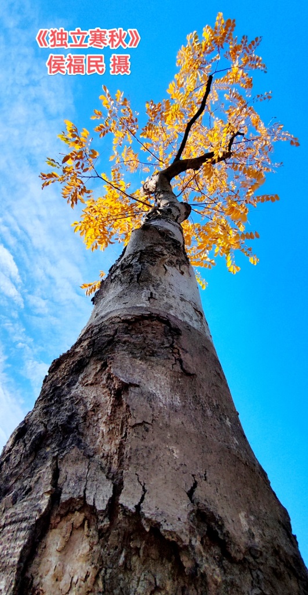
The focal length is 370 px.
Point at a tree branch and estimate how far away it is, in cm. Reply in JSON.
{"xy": [194, 119], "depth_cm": 250.6}
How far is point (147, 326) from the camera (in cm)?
97.5
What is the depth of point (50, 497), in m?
0.716
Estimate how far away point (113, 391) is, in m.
0.838
